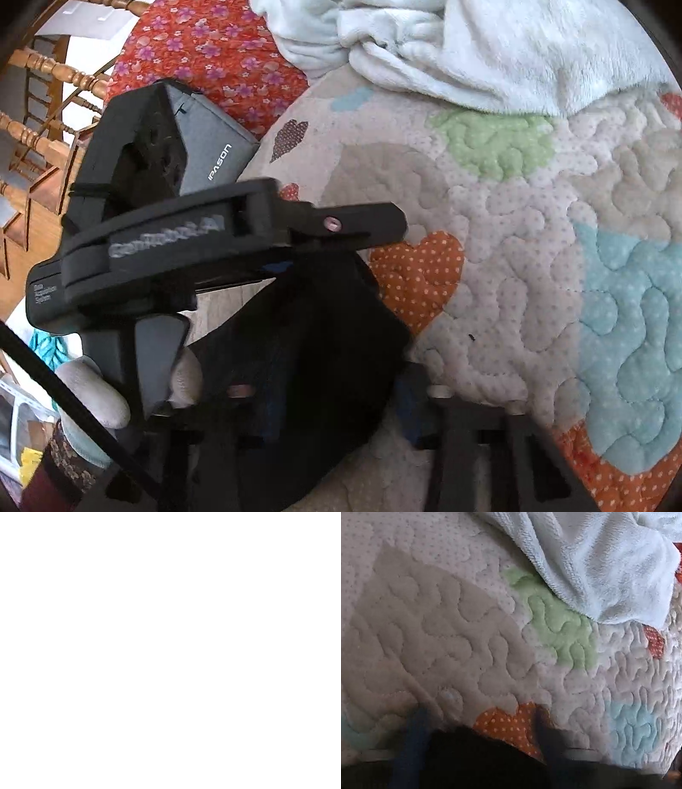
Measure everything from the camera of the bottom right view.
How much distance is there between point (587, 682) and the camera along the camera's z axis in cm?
17.6

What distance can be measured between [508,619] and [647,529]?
14.7 centimetres

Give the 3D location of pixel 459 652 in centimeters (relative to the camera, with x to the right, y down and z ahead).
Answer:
(-2.9, 0.1, 13.2)

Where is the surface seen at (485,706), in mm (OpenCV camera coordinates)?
(-15, 32, 132)

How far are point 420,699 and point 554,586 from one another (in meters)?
0.121

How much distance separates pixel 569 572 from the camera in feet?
0.536

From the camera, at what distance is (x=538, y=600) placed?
0.557 ft

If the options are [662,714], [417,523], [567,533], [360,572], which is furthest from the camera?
[662,714]

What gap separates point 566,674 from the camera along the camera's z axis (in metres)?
0.168

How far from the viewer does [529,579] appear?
0.171m

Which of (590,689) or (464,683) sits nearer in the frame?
(464,683)

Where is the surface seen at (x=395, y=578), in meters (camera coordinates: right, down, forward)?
(-0.064, -0.041, 0.118)

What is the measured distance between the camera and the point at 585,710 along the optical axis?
0.555 feet

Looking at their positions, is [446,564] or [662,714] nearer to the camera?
[446,564]

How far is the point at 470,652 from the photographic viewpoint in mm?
135

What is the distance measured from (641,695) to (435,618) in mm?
201

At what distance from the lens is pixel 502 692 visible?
140mm

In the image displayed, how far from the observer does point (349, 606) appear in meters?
0.102

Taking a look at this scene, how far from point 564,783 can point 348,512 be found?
177 mm

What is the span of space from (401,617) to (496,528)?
101 mm

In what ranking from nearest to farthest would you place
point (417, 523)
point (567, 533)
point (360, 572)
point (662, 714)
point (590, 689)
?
point (360, 572) < point (417, 523) < point (567, 533) < point (590, 689) < point (662, 714)

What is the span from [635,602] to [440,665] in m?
0.167

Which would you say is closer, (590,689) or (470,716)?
(470,716)
